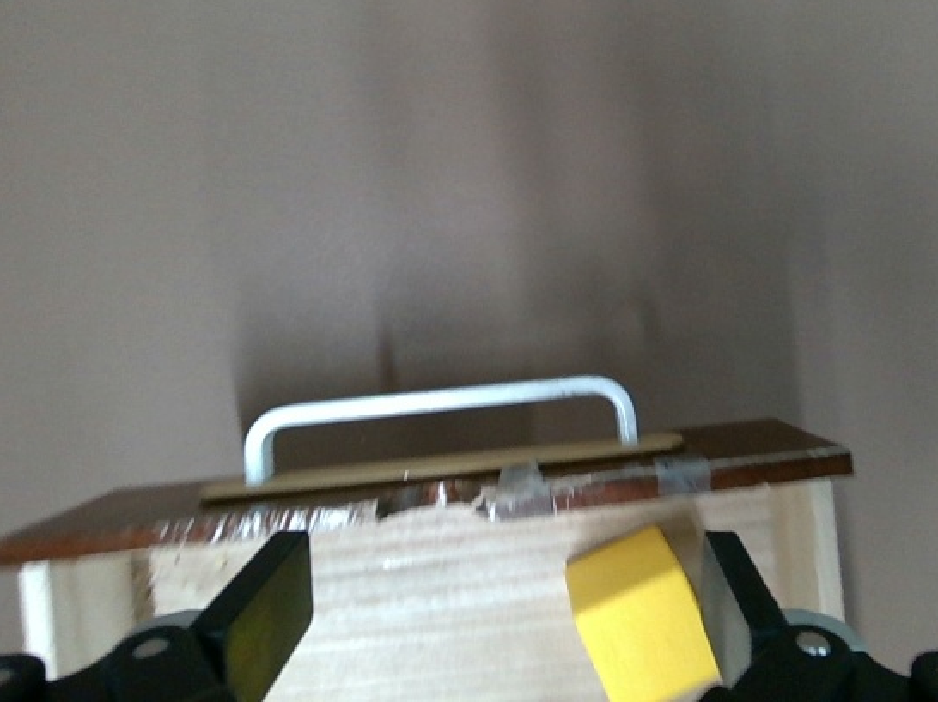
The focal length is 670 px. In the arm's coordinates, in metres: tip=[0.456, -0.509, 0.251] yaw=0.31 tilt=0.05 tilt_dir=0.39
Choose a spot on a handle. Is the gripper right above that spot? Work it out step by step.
Handle: pixel (500, 393)
Going straight down, the gripper lands at: (513, 393)
Error right in the picture ~ -0.006 m
Error up in the picture ~ -0.001 m
Picture right, in the arm's axes = (cos(yaw), sin(yaw)) = (cos(0.31), sin(0.31)) = (0.952, 0.305)
Picture up, in the arm's axes = (-sin(yaw), cos(yaw)) = (-0.305, 0.952)
Move = error right * picture right + error up * picture up = -0.006 * (0.952, 0.305) + (-0.001) * (-0.305, 0.952) = (-0.005, -0.003) m
Target = tip + move = (0.456, -0.509) + (-0.005, -0.003) = (0.451, -0.512) m
Length of the move = sqrt((-0.005)**2 + (-0.003)**2) = 0.006 m
Lined up (within 0.02 m)? 0.006 < 0.02, so yes
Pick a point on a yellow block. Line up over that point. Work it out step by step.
Yellow block: pixel (634, 606)
Going straight down, the gripper lands at: (513, 393)
Error right in the picture ~ 0.049 m
Error up in the picture ~ -0.077 m
Picture right, in the arm's axes = (cos(yaw), sin(yaw)) = (cos(0.31), sin(0.31)) = (0.952, 0.305)
Picture up, in the arm's axes = (-sin(yaw), cos(yaw)) = (-0.305, 0.952)
Move = error right * picture right + error up * picture up = 0.049 * (0.952, 0.305) + (-0.077) * (-0.305, 0.952) = (0.070, -0.058) m
Target = tip + move = (0.456, -0.509) + (0.070, -0.058) = (0.526, -0.567) m
Length of the move = sqrt(0.070**2 + (-0.058)**2) = 0.091 m
Lined up before the move (within 0.02 m)? 0.091 >= 0.02, so no
